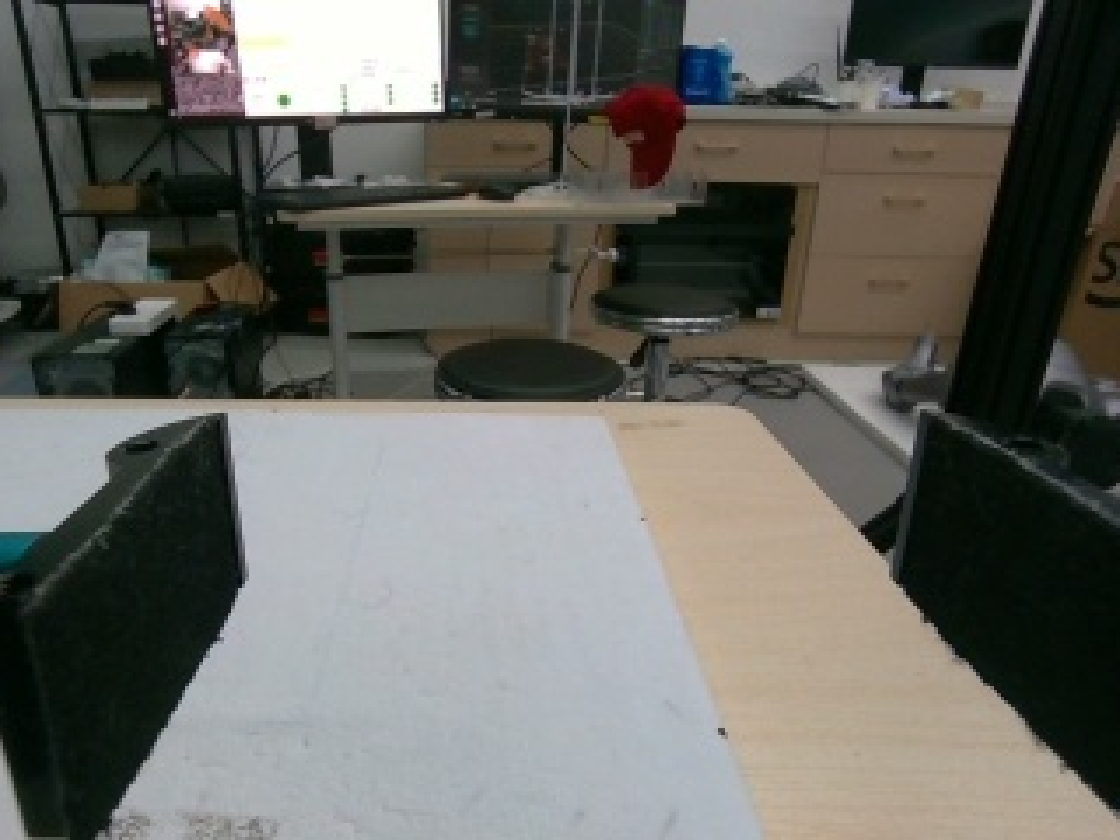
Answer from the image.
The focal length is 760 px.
Query: From the camera's view, which of the two is not the leftmost: the hat or the computer monitor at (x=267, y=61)?
Result: the hat
Query: True or false: from the camera, it is false that the computer monitor is right of the hat?
Result: true
